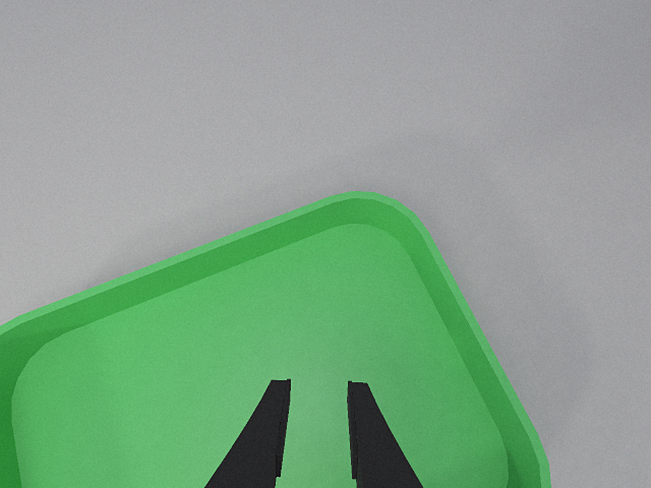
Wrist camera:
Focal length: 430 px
What's the range from the camera to the tray near x=250, y=321 (millimetres)? Number only.
233
Tell me how far it is between the spot at x=315, y=260 and the tray near x=250, y=321. Report lengths in millimetres. Number only.
50
The spot at x=417, y=186 — depth (millimetres)? Number only.
263
Give an estimate of the distance between the spot at x=417, y=186 and the spot at x=579, y=437. Report lengths in millimetres. Number only.
158
camera-to-spot at x=97, y=80 minus camera-to-spot at x=64, y=366 (millimetres)? Number only.
66
